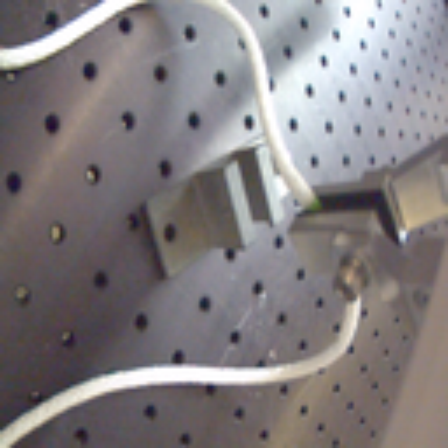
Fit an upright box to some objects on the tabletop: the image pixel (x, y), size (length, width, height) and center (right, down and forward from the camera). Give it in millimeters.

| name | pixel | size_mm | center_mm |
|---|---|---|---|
| silver metal bracket | [222, 204] | [53, 30, 28] | [-5, -4, 167] |

